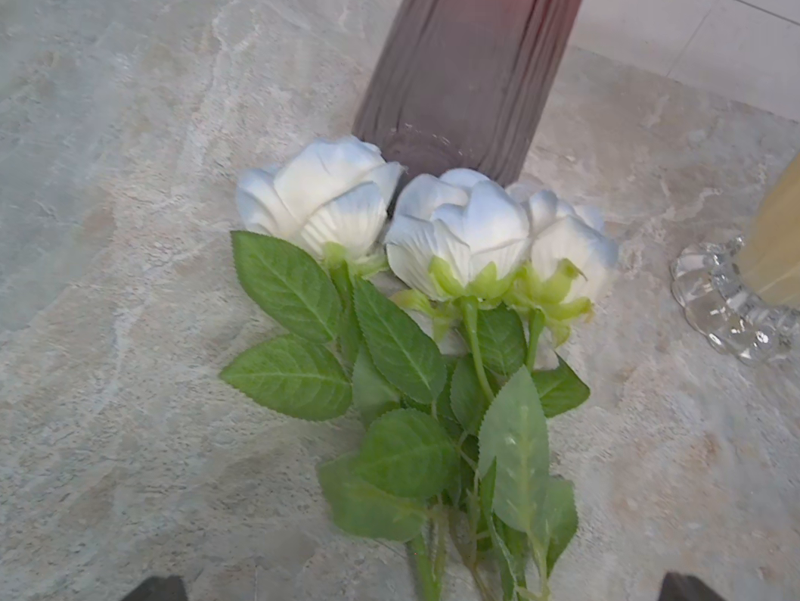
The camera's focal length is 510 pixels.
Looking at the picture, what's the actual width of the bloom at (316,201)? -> 5.6 cm
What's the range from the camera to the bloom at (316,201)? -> 22.1 cm
